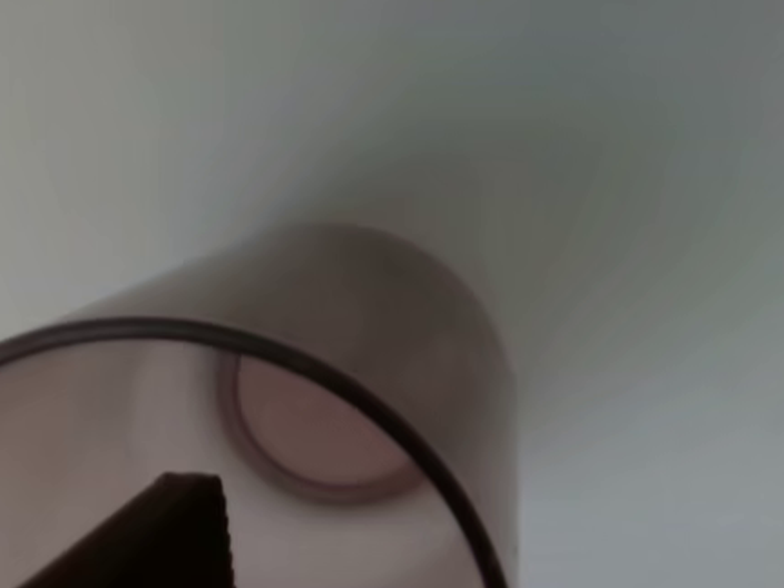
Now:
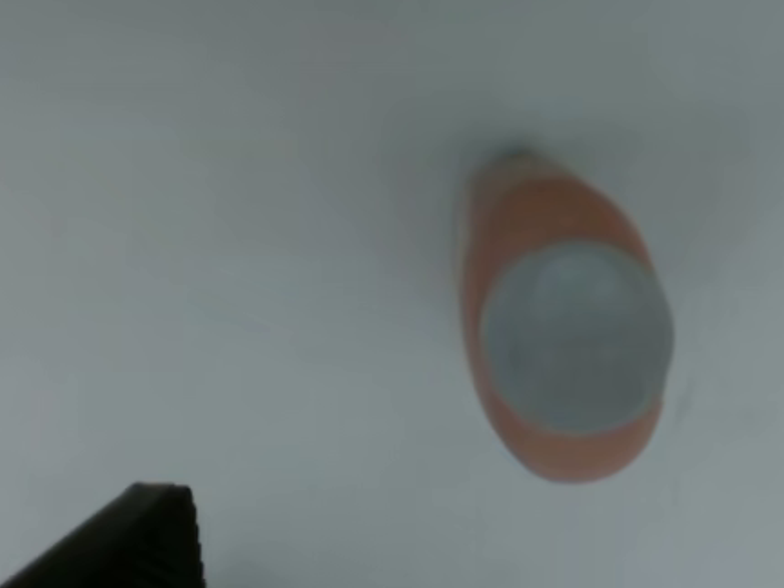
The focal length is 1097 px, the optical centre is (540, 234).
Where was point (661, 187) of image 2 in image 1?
out of view
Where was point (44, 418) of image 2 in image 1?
out of view
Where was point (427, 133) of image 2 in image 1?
out of view
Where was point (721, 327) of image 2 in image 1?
out of view
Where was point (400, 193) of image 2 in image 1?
out of view
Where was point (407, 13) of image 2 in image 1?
out of view
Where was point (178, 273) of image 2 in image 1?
out of view
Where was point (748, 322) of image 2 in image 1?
out of view
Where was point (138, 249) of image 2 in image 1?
out of view
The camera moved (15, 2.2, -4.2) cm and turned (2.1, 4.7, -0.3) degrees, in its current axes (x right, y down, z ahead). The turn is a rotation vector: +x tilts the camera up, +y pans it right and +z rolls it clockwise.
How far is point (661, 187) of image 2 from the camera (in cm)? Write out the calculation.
Match in image 1: out of view, so can't triangulate
Estimated depth: about 25.3 cm
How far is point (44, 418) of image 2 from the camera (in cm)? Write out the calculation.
Match in image 1: out of view, so can't triangulate
Estimated depth: about 24.9 cm
